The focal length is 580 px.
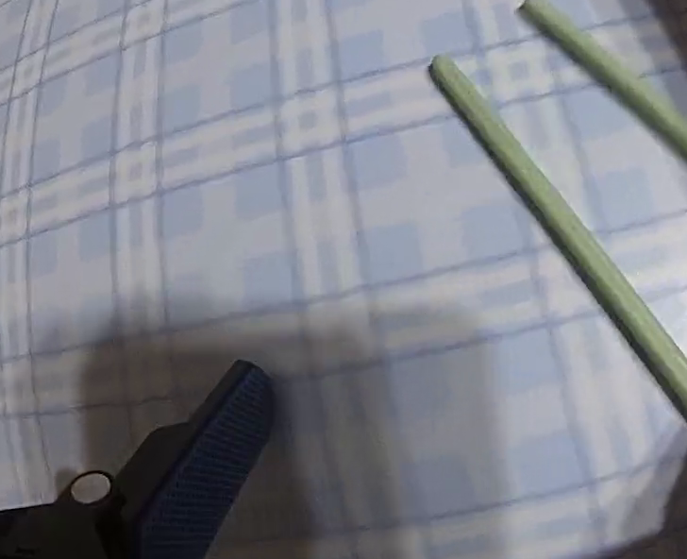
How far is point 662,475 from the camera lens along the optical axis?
0.330 ft

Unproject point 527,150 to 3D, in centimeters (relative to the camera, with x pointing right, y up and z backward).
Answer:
(3.9, 2.8, -11.9)

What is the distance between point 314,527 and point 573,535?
0.055 m

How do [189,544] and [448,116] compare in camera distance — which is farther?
[448,116]

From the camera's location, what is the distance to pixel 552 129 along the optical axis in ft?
0.386

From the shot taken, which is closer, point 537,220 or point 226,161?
point 537,220

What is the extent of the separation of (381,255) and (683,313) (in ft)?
0.214

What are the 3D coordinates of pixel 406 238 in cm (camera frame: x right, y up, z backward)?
(1.3, 0.9, -12.4)

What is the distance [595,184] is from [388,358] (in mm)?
58

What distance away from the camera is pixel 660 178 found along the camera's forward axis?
0.358ft

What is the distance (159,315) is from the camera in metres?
0.139

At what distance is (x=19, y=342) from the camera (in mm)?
153

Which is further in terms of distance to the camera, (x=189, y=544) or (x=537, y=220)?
(x=537, y=220)

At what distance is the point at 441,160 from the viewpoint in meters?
0.124

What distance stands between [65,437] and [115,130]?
0.084m

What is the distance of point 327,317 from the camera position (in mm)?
126

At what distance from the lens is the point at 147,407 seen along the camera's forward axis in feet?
0.448

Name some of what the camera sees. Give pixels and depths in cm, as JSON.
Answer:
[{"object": "blue plaid cloth", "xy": [175, 55], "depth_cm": 15.2}]
